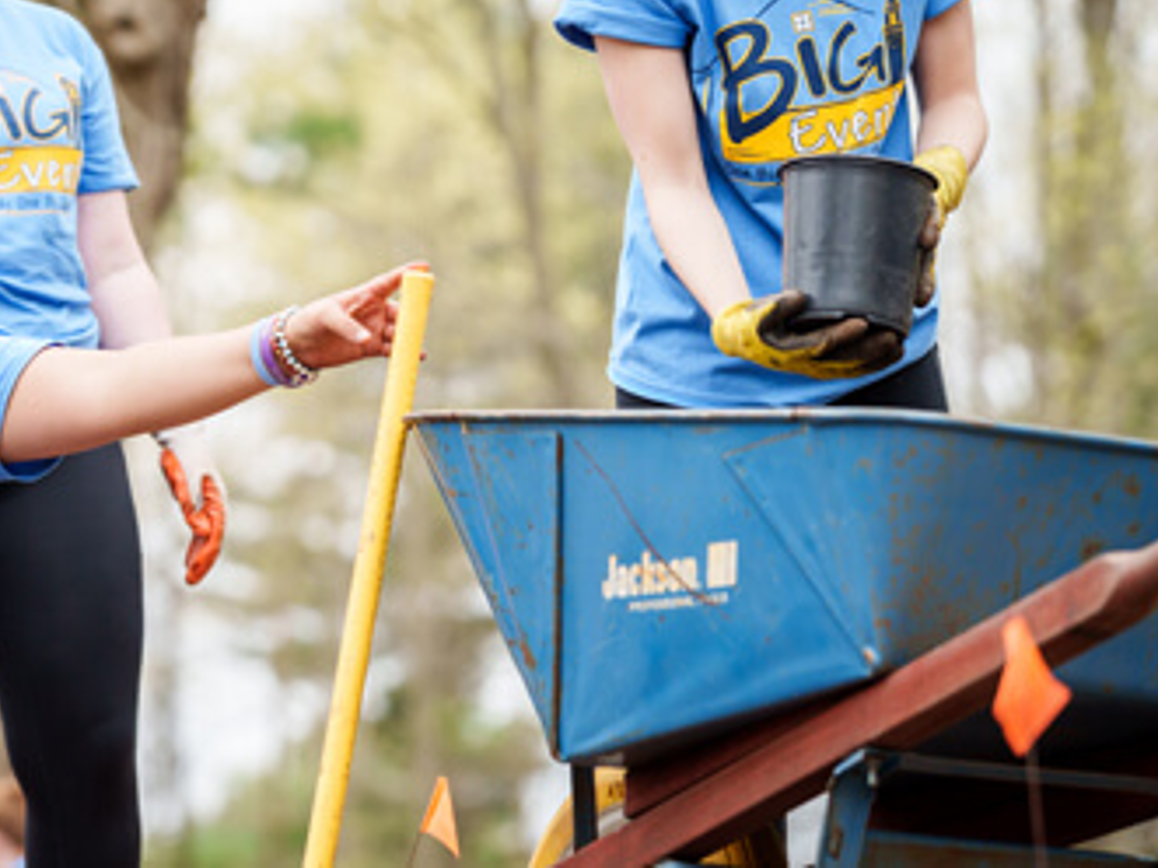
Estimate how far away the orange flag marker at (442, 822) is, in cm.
546.1
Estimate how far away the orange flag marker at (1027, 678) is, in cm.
400.8
